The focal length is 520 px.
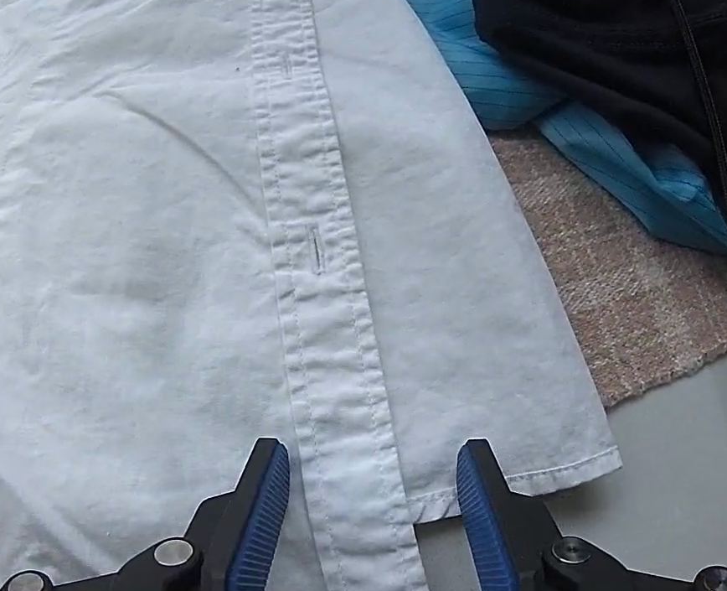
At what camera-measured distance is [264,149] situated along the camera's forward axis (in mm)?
155

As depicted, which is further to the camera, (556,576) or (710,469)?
(710,469)

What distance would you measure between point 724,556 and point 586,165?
5.85 inches

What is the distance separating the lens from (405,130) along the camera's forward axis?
6.23 inches

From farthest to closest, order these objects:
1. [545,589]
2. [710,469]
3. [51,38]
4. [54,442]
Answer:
[51,38] > [710,469] > [54,442] > [545,589]

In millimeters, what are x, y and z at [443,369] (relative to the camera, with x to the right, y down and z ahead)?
(21, 19, 134)

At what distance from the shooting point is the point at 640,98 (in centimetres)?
14.6

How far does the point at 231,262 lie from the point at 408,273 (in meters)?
0.050

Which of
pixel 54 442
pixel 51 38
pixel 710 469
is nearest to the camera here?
pixel 54 442

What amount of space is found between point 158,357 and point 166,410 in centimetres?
1.5

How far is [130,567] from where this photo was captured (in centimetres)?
6.6

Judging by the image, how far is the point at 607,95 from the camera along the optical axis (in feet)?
0.486

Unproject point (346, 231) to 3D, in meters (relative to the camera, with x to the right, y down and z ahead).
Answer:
(-0.005, -0.018, 0.146)

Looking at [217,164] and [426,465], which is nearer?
[426,465]

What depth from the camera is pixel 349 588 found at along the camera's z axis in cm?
11.3

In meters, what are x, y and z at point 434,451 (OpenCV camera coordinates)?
(0.018, 0.039, 0.126)

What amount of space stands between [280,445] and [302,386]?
19mm

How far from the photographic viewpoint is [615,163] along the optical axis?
0.160 m

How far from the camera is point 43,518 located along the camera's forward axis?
108 mm

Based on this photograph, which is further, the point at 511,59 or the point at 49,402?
the point at 511,59

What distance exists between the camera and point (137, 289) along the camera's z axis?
5.39 inches

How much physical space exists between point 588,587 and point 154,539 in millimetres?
98

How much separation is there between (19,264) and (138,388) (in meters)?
0.060
